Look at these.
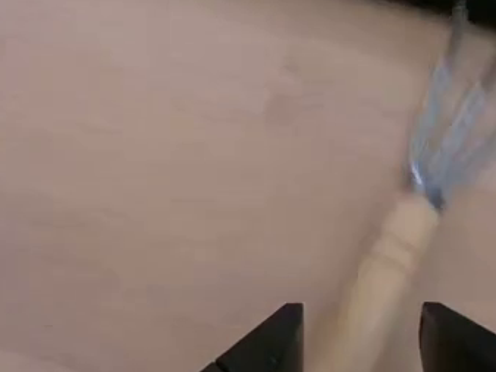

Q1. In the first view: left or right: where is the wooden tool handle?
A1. right

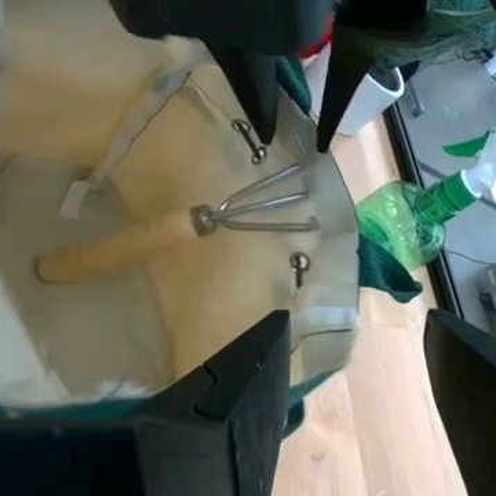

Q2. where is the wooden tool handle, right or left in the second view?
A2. left

